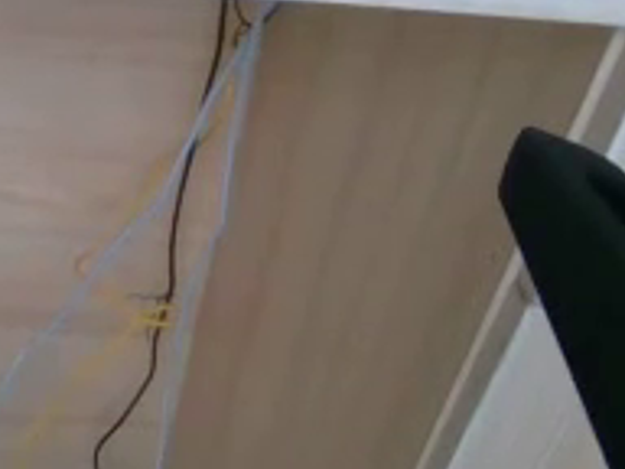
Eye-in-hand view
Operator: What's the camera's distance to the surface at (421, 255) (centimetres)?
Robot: 59.4 centimetres
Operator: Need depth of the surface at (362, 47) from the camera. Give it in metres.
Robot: 0.679 metres
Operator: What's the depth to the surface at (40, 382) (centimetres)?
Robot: 111.9 centimetres
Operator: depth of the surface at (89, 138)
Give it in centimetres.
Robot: 94.3 centimetres
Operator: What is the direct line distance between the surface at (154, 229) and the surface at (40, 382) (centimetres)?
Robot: 24.2 centimetres
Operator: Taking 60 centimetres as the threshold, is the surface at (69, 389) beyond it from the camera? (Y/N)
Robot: Y
